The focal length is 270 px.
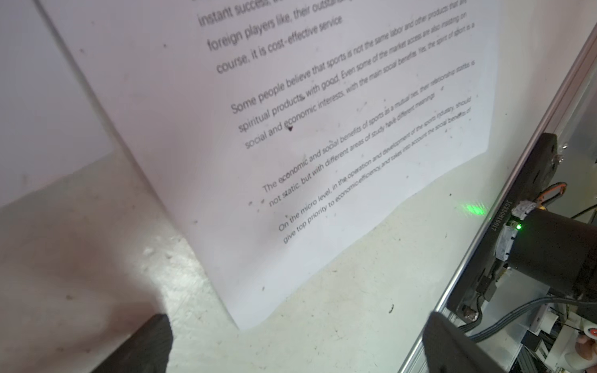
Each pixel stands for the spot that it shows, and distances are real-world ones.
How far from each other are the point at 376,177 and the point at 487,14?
113mm

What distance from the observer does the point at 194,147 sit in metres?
0.086

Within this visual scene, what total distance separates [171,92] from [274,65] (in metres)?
0.035

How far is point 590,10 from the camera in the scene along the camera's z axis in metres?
0.252

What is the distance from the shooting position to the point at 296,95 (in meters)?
0.101

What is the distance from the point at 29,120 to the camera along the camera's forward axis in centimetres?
6.2

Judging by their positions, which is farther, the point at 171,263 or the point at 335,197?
the point at 335,197

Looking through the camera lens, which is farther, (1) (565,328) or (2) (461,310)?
(1) (565,328)

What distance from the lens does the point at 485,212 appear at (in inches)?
9.95

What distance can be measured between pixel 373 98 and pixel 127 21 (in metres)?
0.098

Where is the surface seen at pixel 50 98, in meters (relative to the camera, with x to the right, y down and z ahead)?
(-0.060, -0.020, 0.063)

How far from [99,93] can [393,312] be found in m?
0.216

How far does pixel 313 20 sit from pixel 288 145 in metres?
0.043

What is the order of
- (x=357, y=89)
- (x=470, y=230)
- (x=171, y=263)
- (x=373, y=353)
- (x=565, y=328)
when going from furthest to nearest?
(x=565, y=328)
(x=470, y=230)
(x=373, y=353)
(x=357, y=89)
(x=171, y=263)

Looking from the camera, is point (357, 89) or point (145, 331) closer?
point (145, 331)

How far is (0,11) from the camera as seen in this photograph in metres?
0.054

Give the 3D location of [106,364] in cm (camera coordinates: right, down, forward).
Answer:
(-5.0, 4.3, 7.0)

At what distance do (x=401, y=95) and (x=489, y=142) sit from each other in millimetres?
122

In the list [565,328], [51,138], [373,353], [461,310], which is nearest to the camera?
[51,138]

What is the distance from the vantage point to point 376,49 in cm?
11.7

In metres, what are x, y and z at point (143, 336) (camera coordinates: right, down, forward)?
(-0.047, 0.042, 0.080)

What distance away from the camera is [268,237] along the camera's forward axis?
0.115m

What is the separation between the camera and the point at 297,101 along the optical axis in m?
0.102
